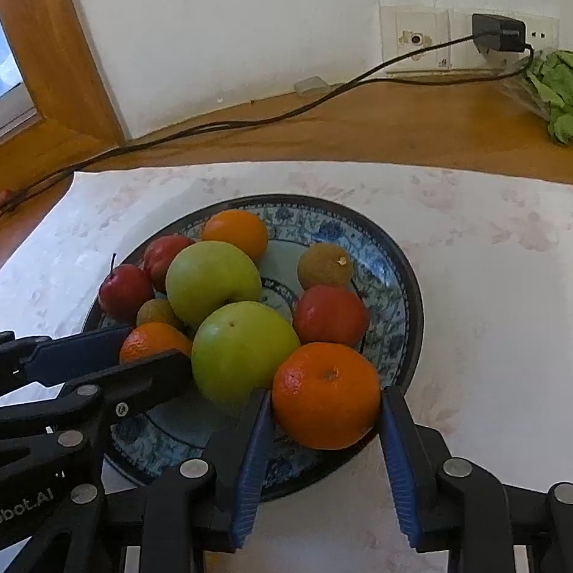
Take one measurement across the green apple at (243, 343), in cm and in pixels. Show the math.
Physical size: about 4.2 cm
Edges: (206, 398), (269, 306)
Apparent size = sqrt((269 - 206)^2 + (398 - 306)^2) = 112 px
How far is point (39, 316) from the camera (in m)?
0.215
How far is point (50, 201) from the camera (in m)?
0.339
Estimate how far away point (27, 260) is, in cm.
26.1
